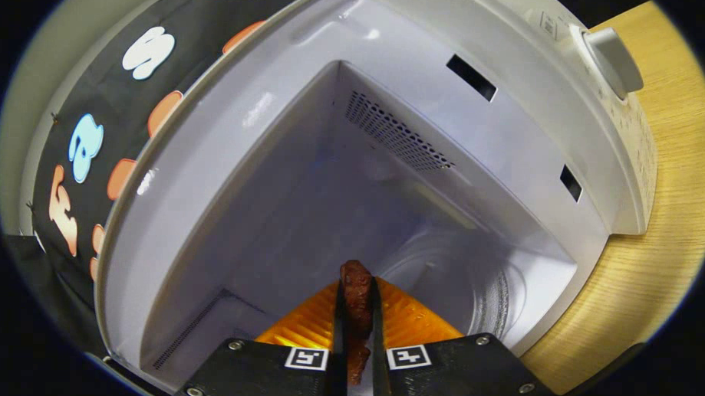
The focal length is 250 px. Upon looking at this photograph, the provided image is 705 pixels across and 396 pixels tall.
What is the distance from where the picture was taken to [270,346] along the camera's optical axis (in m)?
0.066

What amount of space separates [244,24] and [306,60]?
0.836m

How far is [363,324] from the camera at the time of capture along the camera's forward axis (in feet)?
0.339

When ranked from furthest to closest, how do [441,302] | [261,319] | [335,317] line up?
1. [261,319]
2. [441,302]
3. [335,317]

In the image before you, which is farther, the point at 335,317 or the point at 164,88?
the point at 164,88

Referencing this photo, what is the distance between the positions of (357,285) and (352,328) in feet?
0.091

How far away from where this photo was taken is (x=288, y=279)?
12.23 inches

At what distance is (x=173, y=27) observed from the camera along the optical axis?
0.517 meters

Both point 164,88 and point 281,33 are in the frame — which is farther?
point 164,88

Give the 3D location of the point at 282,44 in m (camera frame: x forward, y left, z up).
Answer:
(0.056, 0.021, 0.050)

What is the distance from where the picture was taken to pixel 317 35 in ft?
0.189

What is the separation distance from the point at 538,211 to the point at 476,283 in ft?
0.358

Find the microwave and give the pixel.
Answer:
(474, 37)

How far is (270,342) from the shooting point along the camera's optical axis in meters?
0.075

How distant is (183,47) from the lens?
53.3 centimetres

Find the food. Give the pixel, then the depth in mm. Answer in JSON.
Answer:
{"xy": [355, 299], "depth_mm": 115}

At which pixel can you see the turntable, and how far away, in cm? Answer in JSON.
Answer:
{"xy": [474, 283], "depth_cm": 16.5}

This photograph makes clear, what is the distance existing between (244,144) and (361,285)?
0.099 m

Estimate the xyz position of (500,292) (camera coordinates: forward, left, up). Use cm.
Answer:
(13.7, -10.2, -7.8)

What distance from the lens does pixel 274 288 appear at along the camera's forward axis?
309 millimetres
